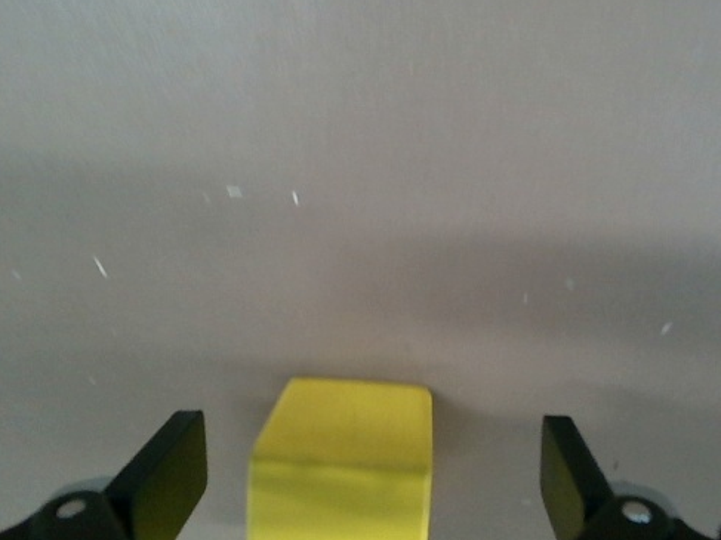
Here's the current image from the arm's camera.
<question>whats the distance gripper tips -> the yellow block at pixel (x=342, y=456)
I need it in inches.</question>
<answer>approximately 0.5 inches</answer>
